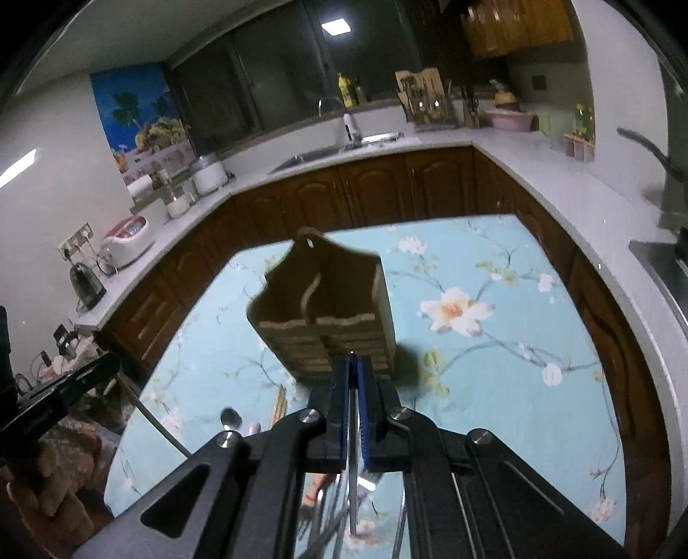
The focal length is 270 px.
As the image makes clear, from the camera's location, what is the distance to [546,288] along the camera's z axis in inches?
13.48

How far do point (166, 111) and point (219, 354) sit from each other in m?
2.359

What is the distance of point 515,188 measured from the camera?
2.202 ft

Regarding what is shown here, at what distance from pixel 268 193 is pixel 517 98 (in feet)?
5.731

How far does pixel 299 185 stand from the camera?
136.2cm

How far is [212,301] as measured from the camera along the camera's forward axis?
0.579 metres

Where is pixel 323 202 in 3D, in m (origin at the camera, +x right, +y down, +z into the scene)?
(-0.146, -0.514, 1.415)

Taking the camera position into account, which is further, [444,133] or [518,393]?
[444,133]

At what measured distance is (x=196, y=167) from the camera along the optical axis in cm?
154.5

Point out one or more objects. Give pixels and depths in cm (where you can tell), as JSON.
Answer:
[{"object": "thin metal utensil", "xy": [353, 473]}, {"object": "spoon", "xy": [230, 417], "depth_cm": 31.9}]

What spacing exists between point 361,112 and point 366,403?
6.111 ft

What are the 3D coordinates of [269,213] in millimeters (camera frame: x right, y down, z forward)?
(-485, -492, 1507)

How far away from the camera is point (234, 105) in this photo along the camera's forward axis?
64.06 inches

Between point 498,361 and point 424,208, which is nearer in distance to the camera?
point 498,361

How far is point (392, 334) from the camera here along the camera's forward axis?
1.061 feet

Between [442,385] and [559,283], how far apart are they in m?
0.276

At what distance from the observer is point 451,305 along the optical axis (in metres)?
0.383
